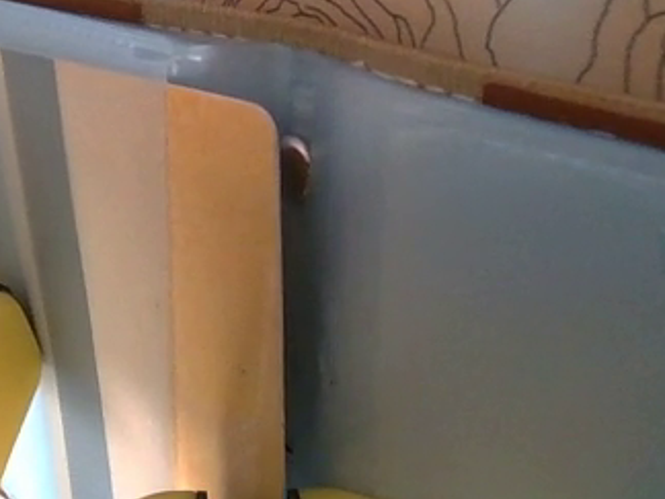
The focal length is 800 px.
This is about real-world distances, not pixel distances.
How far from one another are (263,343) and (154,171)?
0.022m

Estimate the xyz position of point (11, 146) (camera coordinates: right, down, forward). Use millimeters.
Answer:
(-43, -14, 102)

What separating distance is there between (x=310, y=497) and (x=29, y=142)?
5.6 centimetres

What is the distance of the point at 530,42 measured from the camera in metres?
0.069

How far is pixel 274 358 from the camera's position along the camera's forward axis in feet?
0.266

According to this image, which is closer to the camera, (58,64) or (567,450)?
(567,450)

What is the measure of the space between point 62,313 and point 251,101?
50mm

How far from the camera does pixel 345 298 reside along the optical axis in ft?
0.257

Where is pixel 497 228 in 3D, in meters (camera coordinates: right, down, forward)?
(0.013, -0.002, 0.067)

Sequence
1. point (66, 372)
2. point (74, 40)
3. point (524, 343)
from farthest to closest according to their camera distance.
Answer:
point (66, 372) → point (74, 40) → point (524, 343)

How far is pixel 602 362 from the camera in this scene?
0.065m

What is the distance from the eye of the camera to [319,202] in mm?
77

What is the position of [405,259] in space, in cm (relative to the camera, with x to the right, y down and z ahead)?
(0.6, 0.1, 7.3)

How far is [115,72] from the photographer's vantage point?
8.6cm

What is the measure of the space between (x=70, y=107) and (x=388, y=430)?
0.169 ft

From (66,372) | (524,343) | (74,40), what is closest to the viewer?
(524,343)

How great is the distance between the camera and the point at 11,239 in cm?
11.0

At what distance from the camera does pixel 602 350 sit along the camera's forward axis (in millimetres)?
65

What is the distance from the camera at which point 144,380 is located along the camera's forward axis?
98 millimetres

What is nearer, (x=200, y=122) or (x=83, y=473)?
(x=200, y=122)

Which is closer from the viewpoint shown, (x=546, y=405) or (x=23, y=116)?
(x=546, y=405)

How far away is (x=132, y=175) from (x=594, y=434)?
0.053 metres
